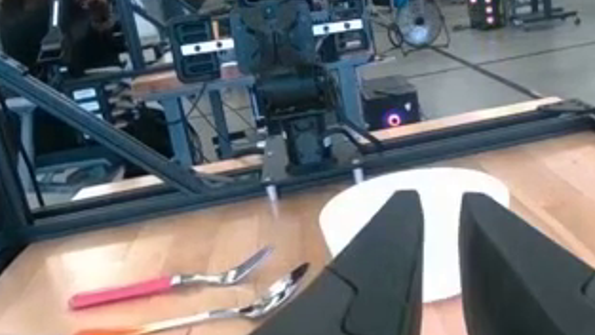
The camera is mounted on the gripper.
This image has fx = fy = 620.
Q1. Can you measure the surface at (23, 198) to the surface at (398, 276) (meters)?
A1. 0.811m.

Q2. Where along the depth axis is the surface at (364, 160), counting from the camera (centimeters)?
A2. 78.3cm.

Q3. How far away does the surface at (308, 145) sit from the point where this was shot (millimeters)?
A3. 777mm.

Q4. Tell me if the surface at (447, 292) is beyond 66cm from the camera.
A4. No.

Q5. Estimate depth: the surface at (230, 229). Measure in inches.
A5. 28.5in.

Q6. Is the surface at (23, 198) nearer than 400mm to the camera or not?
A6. No.

